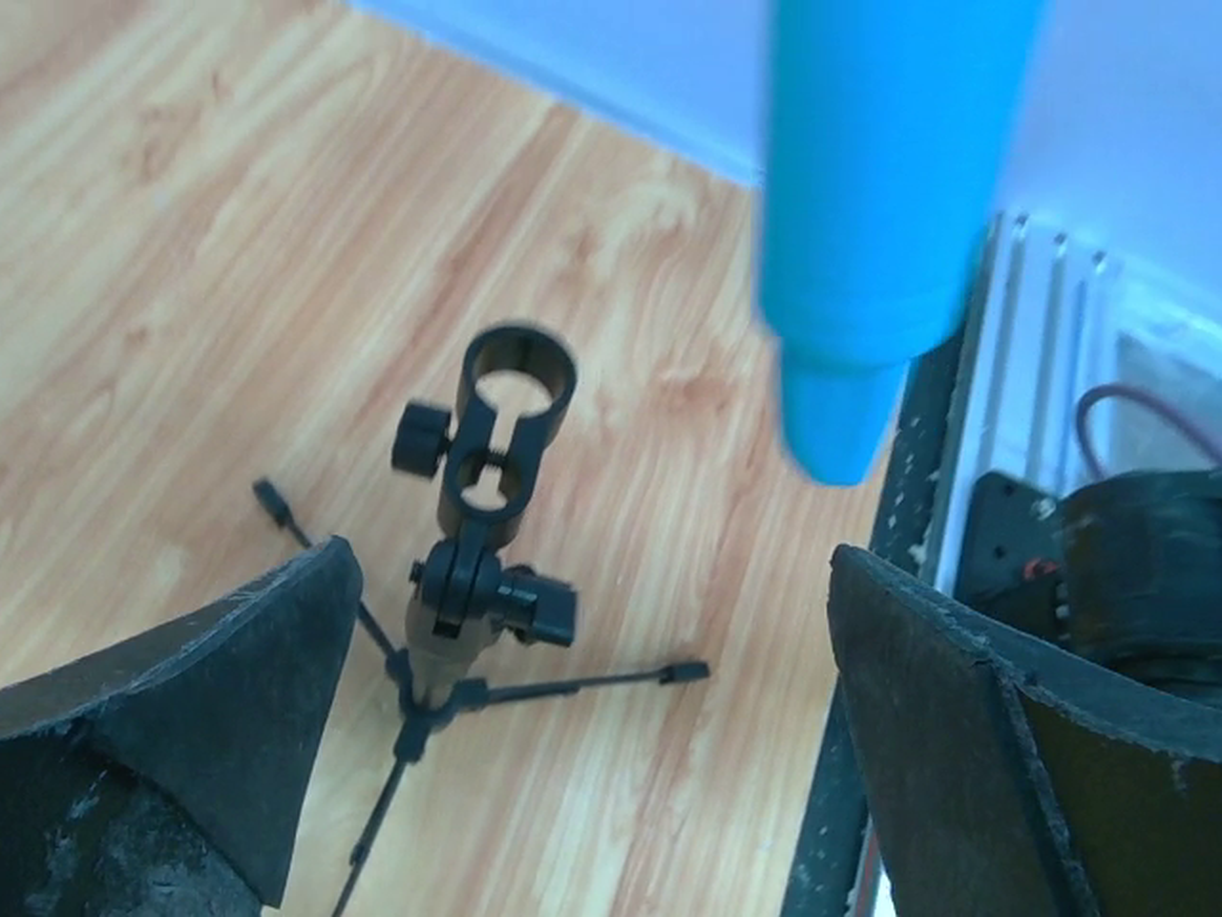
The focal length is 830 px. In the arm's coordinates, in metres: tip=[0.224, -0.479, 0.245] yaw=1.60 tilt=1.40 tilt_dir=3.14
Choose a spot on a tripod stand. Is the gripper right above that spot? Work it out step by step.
Tripod stand: at (478, 600)
Where the gripper would land: (561, 622)
Offset right in the image: about -0.018 m
Offset up in the image: about 0.003 m
Image right, in the arm's axes = (cos(yaw), sin(yaw)) = (cos(1.60), sin(1.60)) = (-0.029, 1.000)
Image up, in the arm's axes = (-sin(yaw), cos(yaw)) = (-1.000, -0.029)
Move = offset right * image right + offset up * image up = -0.018 * (-0.029, 1.000) + 0.003 * (-1.000, -0.029) = (-0.002, -0.018) m
New position = tip + move = (0.224, -0.479) + (-0.002, -0.018) = (0.222, -0.497) m
Length of the move = sqrt((-0.002)^2 + (-0.018)^2) = 0.018 m
Lined up (within 0.02 m)? 0.018 < 0.02, so yes
